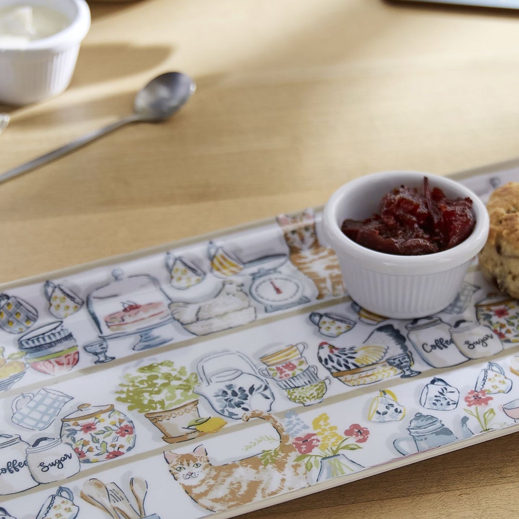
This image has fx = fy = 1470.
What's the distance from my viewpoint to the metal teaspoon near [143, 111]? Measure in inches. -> 28.0 inches
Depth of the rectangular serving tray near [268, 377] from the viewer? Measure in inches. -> 22.6 inches
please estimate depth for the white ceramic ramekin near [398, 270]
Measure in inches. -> 22.6 inches
